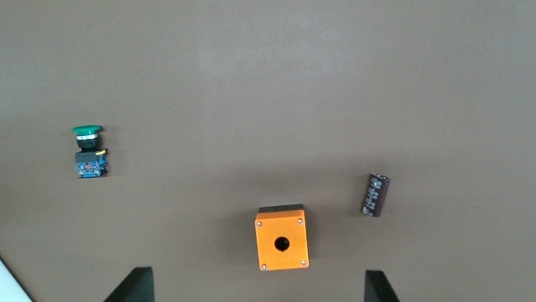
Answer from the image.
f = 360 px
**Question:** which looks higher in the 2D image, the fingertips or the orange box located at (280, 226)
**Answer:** The orange box located at (280, 226)

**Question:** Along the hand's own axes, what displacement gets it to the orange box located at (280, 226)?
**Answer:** 0.6 centimeters right; 9.3 centimeters down; 34.6 centimeters forward

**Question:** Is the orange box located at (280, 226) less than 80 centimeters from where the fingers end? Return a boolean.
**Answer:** True

